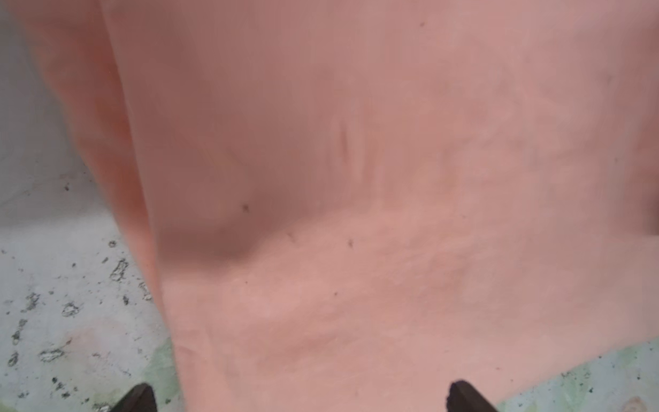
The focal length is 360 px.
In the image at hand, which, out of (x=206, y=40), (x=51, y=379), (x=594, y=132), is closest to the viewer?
(x=206, y=40)

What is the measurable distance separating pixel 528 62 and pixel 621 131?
0.062 meters

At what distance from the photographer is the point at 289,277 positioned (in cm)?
13.7

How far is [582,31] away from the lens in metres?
0.158

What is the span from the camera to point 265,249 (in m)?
0.133

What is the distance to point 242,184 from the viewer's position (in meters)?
0.128

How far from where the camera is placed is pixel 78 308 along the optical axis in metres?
0.144

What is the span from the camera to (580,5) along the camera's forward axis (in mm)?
152

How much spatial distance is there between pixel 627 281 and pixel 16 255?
27.6cm

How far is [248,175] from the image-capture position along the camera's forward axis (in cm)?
12.8

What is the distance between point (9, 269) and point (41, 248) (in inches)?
0.54

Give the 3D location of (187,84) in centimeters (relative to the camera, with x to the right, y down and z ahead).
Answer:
(-4.8, -3.8, 11.7)

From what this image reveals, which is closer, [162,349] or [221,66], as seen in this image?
[221,66]

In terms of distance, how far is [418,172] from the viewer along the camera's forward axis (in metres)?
0.149

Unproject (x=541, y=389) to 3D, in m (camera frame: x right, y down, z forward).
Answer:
(0.138, 0.113, 0.251)

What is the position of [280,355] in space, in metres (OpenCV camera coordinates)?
(-0.020, 0.054, 0.139)

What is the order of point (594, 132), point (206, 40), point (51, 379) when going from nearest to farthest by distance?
point (206, 40)
point (51, 379)
point (594, 132)

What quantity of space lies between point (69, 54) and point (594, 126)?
0.720 feet

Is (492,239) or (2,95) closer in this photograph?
(2,95)

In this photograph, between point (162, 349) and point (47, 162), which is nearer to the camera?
point (47, 162)

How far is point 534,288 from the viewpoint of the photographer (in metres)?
0.170

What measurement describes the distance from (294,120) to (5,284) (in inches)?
5.08
